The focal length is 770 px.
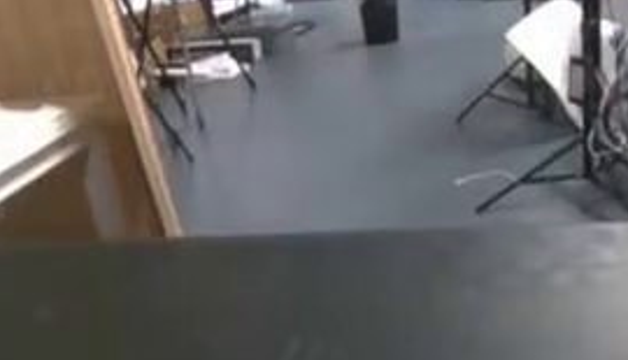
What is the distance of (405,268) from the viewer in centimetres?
58.3

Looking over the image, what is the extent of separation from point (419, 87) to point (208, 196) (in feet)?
4.944

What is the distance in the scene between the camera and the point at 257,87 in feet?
15.267

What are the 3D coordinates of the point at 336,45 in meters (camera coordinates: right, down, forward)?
(0.171, -0.926, 5.442)

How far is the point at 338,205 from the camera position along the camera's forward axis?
279.8 cm

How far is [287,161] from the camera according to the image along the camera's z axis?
3365mm

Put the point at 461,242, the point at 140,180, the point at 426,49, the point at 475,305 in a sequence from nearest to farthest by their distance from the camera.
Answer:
the point at 475,305 < the point at 461,242 < the point at 140,180 < the point at 426,49

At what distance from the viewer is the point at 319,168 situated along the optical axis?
3204 millimetres

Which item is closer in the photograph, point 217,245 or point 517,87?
point 217,245

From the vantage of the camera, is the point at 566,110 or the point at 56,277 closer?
the point at 56,277

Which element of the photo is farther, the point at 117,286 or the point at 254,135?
the point at 254,135

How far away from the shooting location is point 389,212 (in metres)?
2.672

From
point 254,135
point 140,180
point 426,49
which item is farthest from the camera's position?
point 426,49

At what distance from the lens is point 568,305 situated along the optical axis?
497 mm

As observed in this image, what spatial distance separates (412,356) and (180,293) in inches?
8.43

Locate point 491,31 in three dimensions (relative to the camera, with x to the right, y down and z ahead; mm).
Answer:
(1193, -982, 5097)

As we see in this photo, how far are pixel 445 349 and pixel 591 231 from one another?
0.623ft

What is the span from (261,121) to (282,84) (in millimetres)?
713

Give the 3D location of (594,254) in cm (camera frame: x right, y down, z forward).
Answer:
(21.1, 5.6, 55.4)

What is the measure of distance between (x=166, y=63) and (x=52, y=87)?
343.9 centimetres

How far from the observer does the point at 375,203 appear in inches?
108.68

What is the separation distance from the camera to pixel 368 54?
4995 mm

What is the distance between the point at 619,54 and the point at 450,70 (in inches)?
54.37
